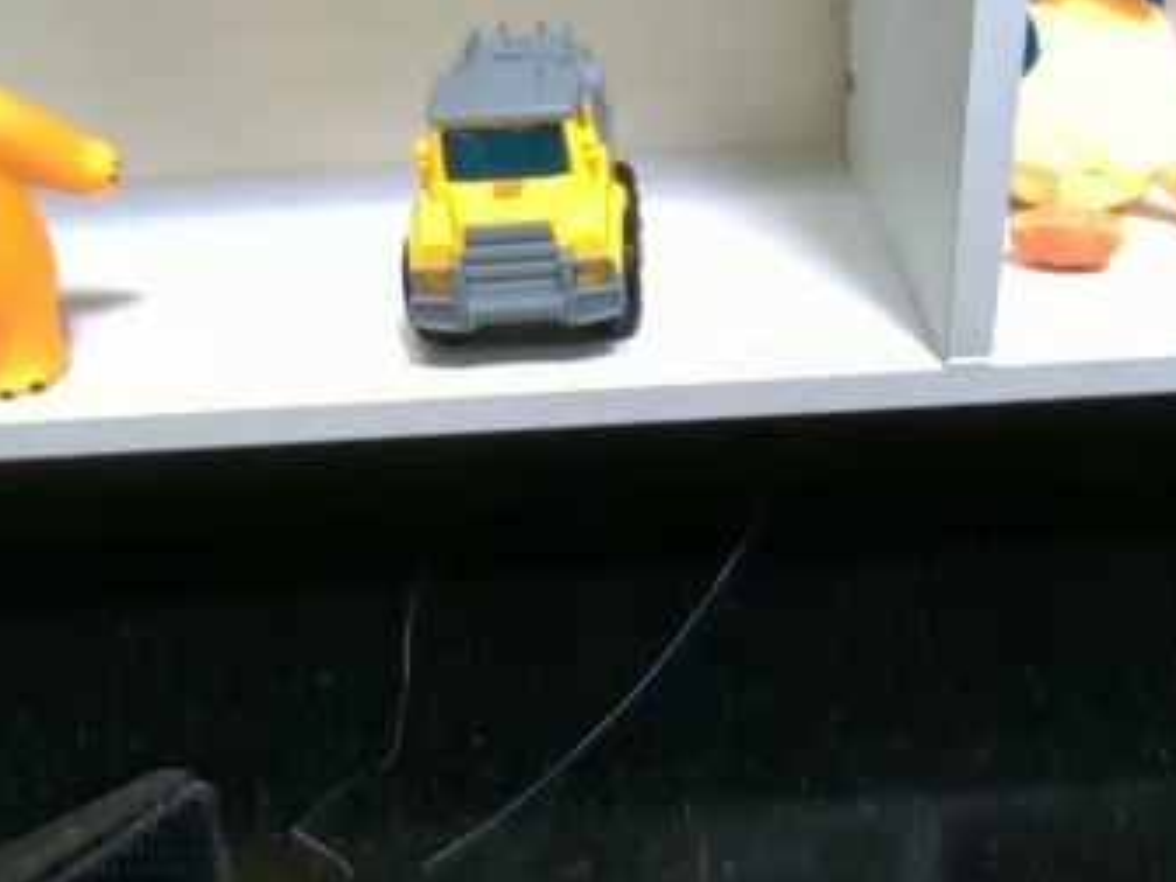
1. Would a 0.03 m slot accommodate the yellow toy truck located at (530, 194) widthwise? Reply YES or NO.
NO
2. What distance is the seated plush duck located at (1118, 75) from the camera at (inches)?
It's roughly 13.9 in from the lens.
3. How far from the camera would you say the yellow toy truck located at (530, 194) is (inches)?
Roughly 11.3 in from the viewpoint.
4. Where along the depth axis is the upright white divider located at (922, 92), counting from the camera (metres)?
Roughly 0.309 m from the viewpoint.
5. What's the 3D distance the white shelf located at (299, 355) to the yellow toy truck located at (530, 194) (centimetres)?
Just about 8.5 cm.
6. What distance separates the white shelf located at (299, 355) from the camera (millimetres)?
Close to 319 mm.
